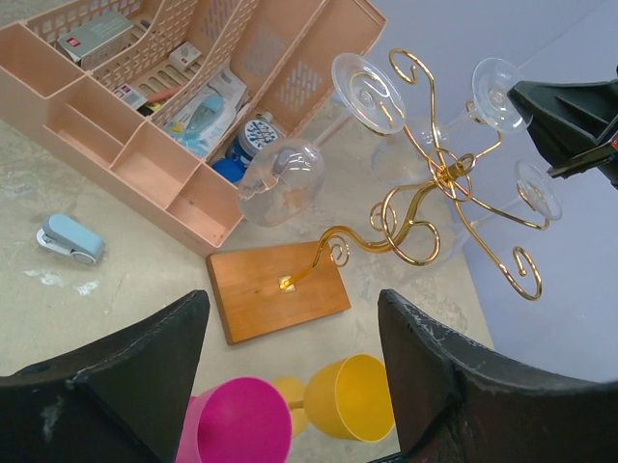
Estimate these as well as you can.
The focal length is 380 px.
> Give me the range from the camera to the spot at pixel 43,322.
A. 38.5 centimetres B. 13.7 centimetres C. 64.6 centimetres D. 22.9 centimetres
A
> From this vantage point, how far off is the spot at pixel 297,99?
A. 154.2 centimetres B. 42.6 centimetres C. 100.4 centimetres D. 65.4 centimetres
D
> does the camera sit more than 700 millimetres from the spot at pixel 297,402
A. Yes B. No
B
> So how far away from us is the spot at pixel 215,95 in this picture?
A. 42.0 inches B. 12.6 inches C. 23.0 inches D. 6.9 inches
C
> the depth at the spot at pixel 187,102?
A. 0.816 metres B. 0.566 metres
B
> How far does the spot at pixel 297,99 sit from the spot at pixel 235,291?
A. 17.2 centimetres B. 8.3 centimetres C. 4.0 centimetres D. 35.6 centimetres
D
